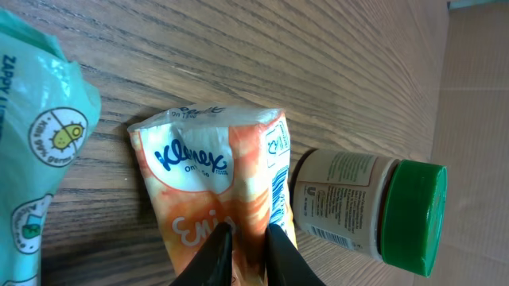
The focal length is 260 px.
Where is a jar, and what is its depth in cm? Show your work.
Location: (368, 198)
Endpoints: (358, 252), (375, 155)
Size in the image = √((375 - 358)² + (252 - 155)²) = 98 px
Physical size ≈ 6.1 cm
Depth = focal length × physical size / size in the image = 260 × 6.1 / 98 = 16.2 cm
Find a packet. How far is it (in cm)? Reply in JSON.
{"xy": [212, 147], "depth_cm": 8.5}
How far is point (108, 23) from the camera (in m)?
0.09
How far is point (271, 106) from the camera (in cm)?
16.0
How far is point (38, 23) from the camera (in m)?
0.07
